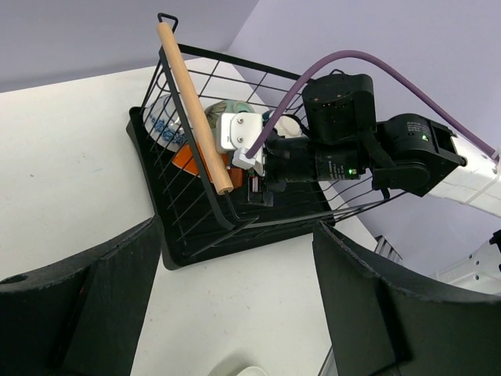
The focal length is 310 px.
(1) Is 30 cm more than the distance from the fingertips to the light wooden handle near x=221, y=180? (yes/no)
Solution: yes
